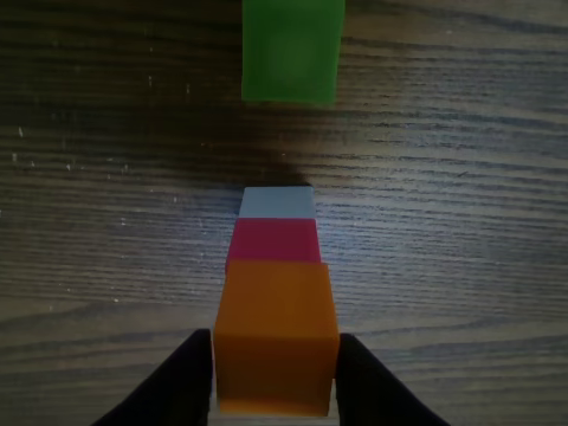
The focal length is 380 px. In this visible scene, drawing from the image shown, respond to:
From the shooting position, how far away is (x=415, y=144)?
139 millimetres

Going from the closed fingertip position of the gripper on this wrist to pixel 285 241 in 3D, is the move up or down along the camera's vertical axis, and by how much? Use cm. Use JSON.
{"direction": "up", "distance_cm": 2.8}

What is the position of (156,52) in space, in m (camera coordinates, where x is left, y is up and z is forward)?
(0.042, 0.053, 0.124)

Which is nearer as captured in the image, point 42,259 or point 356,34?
point 356,34

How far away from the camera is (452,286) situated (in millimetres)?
167

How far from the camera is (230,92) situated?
130mm

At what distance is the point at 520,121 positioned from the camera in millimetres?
135

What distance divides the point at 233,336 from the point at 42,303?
0.138 m

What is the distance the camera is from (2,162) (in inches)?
5.50

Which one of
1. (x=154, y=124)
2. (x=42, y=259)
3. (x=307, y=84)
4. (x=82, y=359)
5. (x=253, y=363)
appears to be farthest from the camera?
(x=82, y=359)

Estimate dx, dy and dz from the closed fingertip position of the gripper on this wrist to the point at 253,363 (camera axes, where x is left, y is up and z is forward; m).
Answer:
(0.003, 0.005, -0.018)

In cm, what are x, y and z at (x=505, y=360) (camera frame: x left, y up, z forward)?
(-10.6, -7.1, 18.7)

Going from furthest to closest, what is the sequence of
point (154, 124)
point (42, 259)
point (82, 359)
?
point (82, 359)
point (42, 259)
point (154, 124)

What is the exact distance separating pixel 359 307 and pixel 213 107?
0.344 ft

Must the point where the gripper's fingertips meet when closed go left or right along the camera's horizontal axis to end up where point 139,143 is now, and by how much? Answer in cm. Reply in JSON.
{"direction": "left", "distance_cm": 4.9}

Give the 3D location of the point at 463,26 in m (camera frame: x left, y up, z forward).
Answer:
(-0.056, 0.058, 0.122)

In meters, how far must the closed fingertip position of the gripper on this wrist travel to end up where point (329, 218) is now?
0.068

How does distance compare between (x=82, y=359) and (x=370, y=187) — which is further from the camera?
(x=82, y=359)

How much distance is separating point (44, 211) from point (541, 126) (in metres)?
0.188

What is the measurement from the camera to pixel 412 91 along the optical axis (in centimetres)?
13.0

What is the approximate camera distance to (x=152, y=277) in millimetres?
164

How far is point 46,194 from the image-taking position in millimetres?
146

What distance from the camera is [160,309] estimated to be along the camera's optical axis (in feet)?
0.563

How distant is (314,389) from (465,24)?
11.6cm

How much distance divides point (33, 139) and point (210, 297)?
9.3cm
